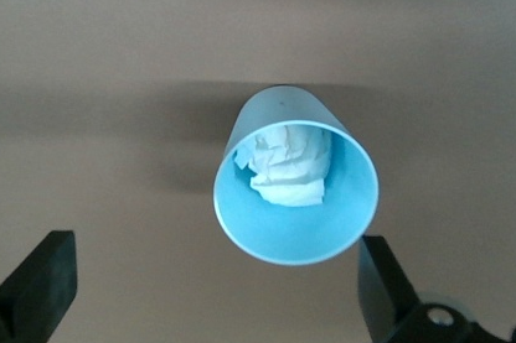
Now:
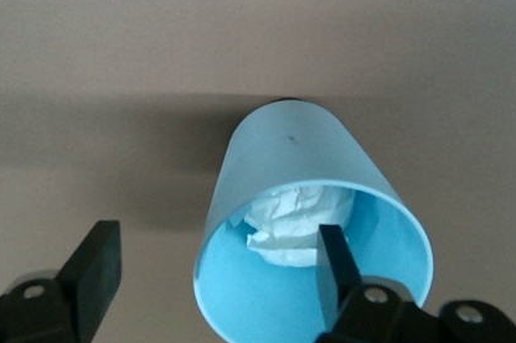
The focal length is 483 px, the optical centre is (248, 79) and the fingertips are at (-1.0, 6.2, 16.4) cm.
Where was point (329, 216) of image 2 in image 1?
[310, 163]
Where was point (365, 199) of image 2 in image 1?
[338, 156]
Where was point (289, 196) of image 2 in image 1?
[281, 149]
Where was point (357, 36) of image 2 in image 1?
[335, 40]
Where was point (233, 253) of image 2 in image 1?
[240, 191]
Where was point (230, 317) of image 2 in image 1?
[241, 233]
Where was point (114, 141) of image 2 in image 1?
[148, 117]
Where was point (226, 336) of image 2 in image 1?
[240, 244]
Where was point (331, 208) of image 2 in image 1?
[312, 158]
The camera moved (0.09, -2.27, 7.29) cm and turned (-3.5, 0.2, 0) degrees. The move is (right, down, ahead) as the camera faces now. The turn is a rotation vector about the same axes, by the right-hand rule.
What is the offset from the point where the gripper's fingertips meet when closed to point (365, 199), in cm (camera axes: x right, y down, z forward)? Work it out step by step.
Same point in image 1: (338, 156)
Lens distortion: small
With the camera's turn undone = (338, 156) rotated by (3.5, -0.2, 0) degrees = (336, 126)
Parallax in y = 126 - 199 = -73 px
Pixels from centre = 126 - 79 = 47 px
Depth = (focal length * move down - pixels from centre * move ahead) / parallax = (483 * (-2.27) - 47 * 7.29) / (-73) = (-1096.41 - 342.63) / (-73) = -1439.04 / (-73) = 19.7 cm
Right of the camera = (x - centre x) * depth / focal length = (365 - 248) * 19.7 / 483 = 4.8 cm
Down from the camera = (y - centre y) * depth / focal length = (199 - 79) * 19.7 / 483 = 4.9 cm
From the fingertips = (right, down, depth) - fingertips = (4.8, 4.9, 19.7) - (-1.0, 6.2, 16.4) = (5.8, -1.3, 3.3) cm
Between the fingers? no
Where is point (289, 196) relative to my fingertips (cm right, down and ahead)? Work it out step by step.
Same point in image 1: (281, 149)
Lens distortion: small
With the camera's turn undone = (281, 149) rotated by (3.5, -0.2, 0) degrees = (279, 119)
Parallax in y = 119 - 196 = -77 px
Pixels from centre = 119 - 79 = 40 px
Depth = (focal length * move down - pixels from centre * move ahead) / parallax = (483 * (-2.27) - 40 * 7.29) / (-77) = (-1096.41 - 291.6) / (-77) = -1388.01 / (-77) = 18.0 cm
Right of the camera = (x - centre x) * depth / focal length = (289 - 248) * 18.0 / 483 = 1.5 cm
Down from the camera = (y - centre y) * depth / focal length = (196 - 79) * 18.0 / 483 = 4.4 cm
From the fingertips = (right, down, depth) - fingertips = (1.5, 4.4, 18.0) - (-1.0, 6.2, 16.4) = (2.5, -1.8, 1.6) cm
Between the fingers? no
